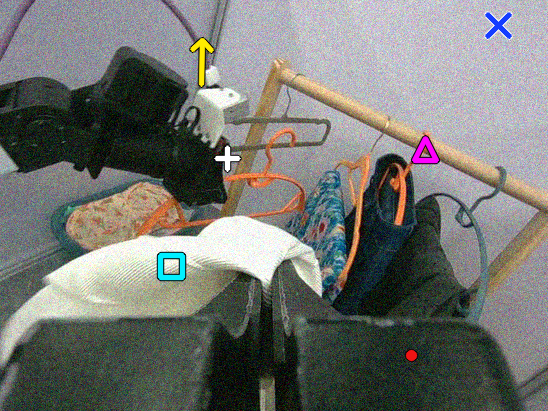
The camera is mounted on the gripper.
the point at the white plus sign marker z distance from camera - 1116 millimeters
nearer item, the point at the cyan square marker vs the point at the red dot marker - The point at the red dot marker
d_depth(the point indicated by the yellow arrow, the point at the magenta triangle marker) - 389 millimeters
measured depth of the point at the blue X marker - 674 millimeters
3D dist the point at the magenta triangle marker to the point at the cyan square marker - 543 millimeters
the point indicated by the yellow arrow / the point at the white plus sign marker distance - 359 millimeters
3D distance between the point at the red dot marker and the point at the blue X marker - 870 millimeters
